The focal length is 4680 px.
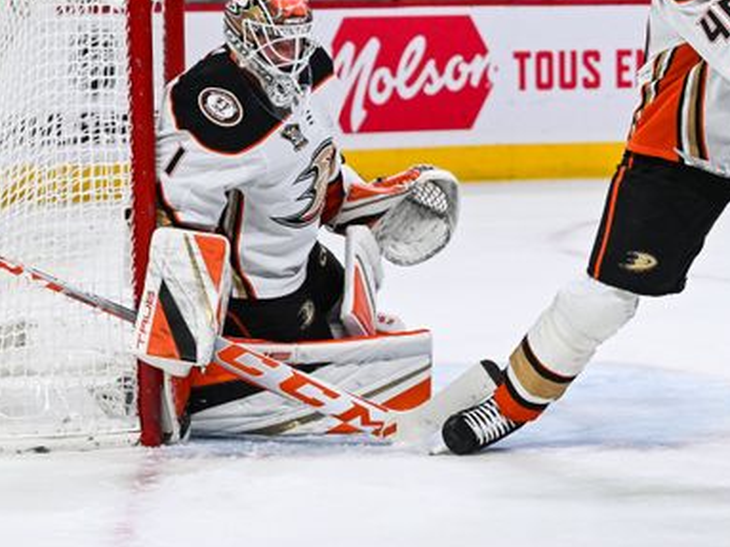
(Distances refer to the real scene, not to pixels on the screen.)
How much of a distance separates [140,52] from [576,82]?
10.2 meters

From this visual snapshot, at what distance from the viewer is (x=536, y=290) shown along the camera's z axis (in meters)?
12.7

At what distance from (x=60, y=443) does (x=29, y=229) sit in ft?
2.35

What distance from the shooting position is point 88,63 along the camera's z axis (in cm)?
895

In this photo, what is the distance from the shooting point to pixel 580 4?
18.5 metres

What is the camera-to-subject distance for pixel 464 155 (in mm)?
18258

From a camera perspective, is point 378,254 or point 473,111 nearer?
point 378,254

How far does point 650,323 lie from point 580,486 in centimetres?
345

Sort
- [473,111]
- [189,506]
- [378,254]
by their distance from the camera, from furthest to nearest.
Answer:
[473,111]
[378,254]
[189,506]

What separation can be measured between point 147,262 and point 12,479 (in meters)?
0.59

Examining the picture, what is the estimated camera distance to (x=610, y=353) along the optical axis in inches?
419

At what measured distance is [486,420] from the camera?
333 inches

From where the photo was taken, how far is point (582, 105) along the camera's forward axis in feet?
61.0

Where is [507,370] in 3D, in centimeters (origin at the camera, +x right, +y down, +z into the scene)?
(26, 18, 844)

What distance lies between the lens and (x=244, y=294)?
8697 millimetres

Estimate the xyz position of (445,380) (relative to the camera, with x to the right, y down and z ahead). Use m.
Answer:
(0.17, 0.23, 10.00)

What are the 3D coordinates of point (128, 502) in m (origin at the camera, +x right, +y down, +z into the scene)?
(-0.39, 0.38, 7.71)

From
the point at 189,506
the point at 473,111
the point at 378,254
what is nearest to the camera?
the point at 189,506

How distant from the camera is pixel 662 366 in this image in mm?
10271

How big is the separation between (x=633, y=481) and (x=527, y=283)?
497cm

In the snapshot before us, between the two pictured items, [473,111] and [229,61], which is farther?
[473,111]

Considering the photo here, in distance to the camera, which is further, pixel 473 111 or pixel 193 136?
pixel 473 111

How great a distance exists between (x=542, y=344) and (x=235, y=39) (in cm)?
77
